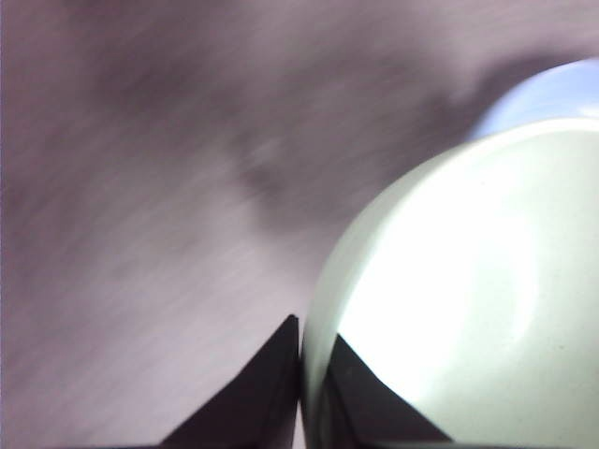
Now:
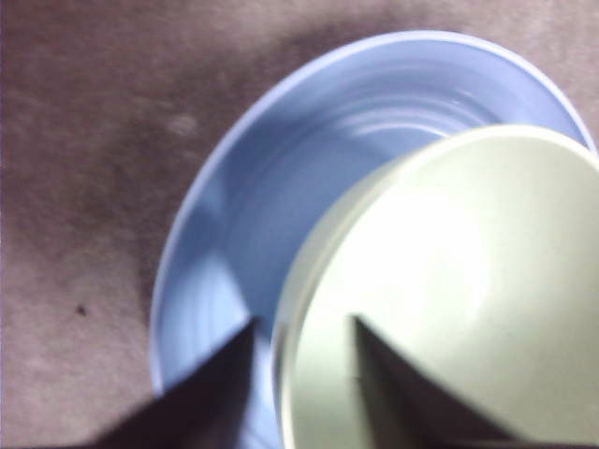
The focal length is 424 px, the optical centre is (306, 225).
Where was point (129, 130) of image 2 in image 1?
[439, 96]
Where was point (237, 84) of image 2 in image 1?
[495, 81]
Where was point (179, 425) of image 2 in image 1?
on the gripper
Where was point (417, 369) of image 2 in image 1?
on the gripper
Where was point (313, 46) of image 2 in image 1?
[537, 68]
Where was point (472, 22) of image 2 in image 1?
out of view
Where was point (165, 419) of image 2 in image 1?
on the gripper
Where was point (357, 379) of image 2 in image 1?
on the gripper
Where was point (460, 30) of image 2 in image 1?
out of view
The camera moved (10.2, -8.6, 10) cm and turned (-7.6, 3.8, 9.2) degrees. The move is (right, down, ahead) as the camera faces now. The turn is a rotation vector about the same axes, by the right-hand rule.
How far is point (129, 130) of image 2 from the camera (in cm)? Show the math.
Same point in image 1: (439, 96)
Lens distortion: small
Without the rotation = (439, 96) rotated by (7.6, -3.8, -9.2) degrees = (387, 16)
Parallax in x = 387 - 129 = 258 px
Pixels from centre = 387 - 306 = 81 px
Depth = (focal length · move right - pixels from centre · move ahead) / parallax = (424 · 10.2 - 81 · 10) / 258 = (4324.8 - 810) / 258 = 3514.8 / 258 = 13.6 cm
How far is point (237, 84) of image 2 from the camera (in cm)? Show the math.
Same point in image 1: (495, 81)
Lens distortion: small
Without the rotation = (495, 81) rotated by (7.6, -3.8, -9.2) degrees = (442, -8)
Parallax in x = 442 - 237 = 205 px
Pixels from centre = 442 - 306 = 136 px
Depth = (focal length · move right - pixels from centre · move ahead) / parallax = (424 · 10.2 - 136 · 10) / 205 = (4324.8 - 1360) / 205 = 2964.8 / 205 = 14.5 cm
